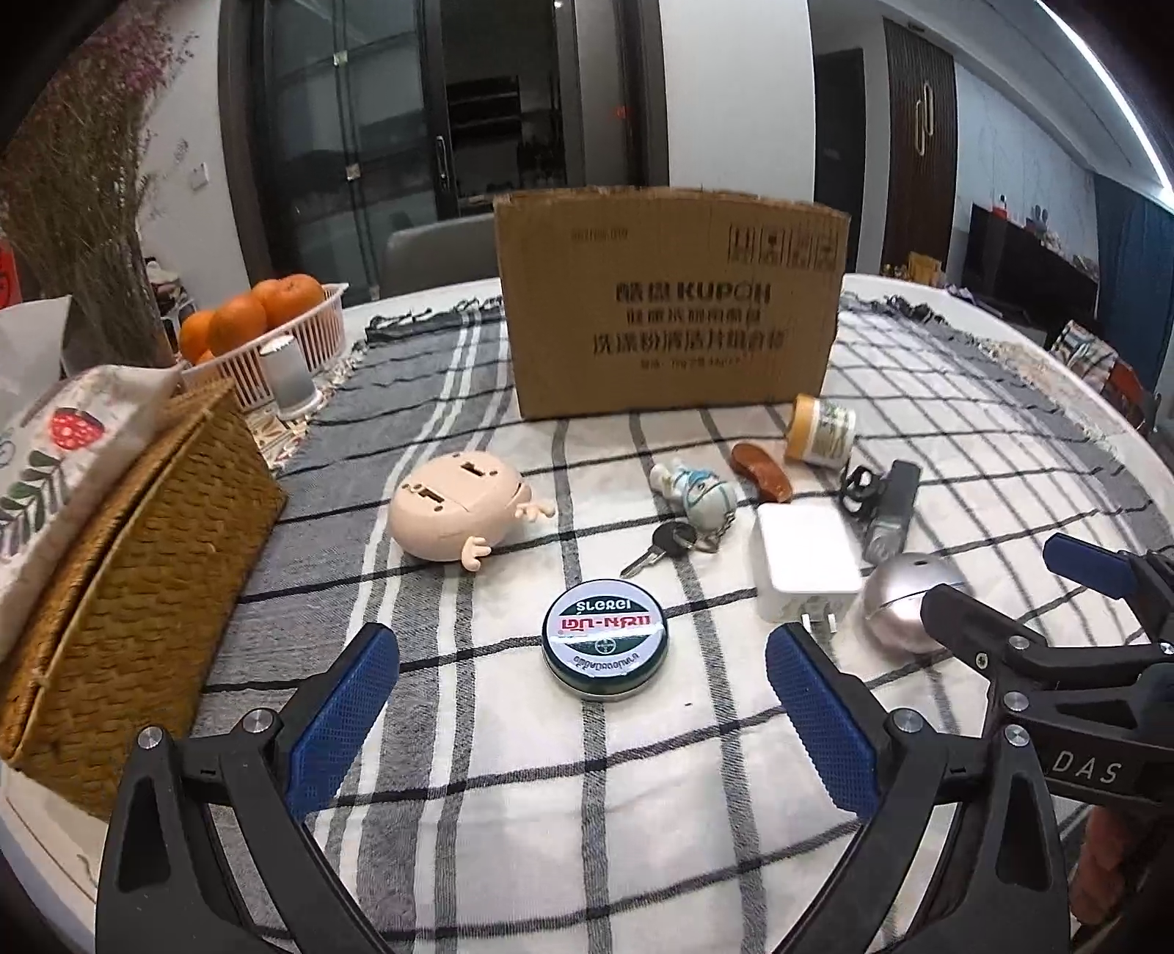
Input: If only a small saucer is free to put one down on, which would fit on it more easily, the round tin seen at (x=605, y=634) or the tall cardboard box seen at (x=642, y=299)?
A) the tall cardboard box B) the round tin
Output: B)
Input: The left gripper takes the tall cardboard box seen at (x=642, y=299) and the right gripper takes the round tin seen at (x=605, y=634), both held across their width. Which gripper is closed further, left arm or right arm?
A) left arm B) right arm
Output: B)
